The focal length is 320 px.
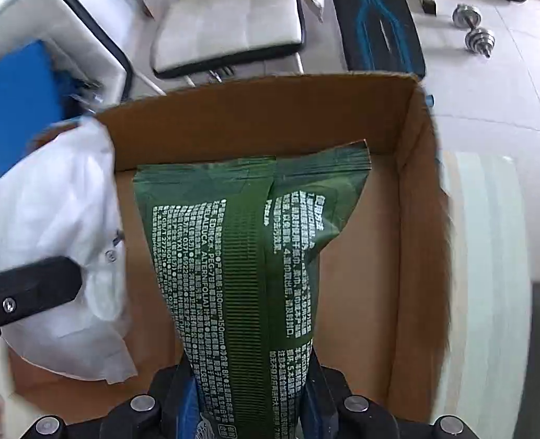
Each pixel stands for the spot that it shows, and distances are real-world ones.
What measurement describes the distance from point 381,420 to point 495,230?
0.267 meters

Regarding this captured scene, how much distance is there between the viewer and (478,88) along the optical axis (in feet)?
3.149

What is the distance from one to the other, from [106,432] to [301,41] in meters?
0.841

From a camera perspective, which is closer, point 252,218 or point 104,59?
point 252,218

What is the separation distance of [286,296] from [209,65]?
86.0 cm

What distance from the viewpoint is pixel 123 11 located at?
48.70 inches

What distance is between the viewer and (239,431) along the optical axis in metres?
0.088

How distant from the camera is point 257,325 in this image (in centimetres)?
7.8

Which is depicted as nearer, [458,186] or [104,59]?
[458,186]

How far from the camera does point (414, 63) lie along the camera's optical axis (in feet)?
3.146

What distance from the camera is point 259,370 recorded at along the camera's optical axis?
8.1 centimetres

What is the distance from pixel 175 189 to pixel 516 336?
1.021 ft

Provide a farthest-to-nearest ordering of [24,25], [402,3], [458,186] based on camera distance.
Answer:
[402,3], [24,25], [458,186]

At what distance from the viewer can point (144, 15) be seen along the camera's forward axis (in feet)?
4.592

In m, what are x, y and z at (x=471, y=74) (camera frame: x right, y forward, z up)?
(0.778, 0.978, 0.583)

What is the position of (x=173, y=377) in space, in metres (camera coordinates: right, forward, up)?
(-0.028, 0.083, -0.046)

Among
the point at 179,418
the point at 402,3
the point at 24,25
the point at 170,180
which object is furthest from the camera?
the point at 402,3

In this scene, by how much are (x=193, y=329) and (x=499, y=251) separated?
0.287m

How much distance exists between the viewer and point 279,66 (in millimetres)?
1162

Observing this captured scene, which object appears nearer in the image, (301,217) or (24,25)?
(301,217)

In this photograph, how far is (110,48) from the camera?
0.758 meters

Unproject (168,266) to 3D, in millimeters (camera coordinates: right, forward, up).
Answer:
(-26, 80, -12)

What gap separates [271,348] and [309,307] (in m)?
0.015
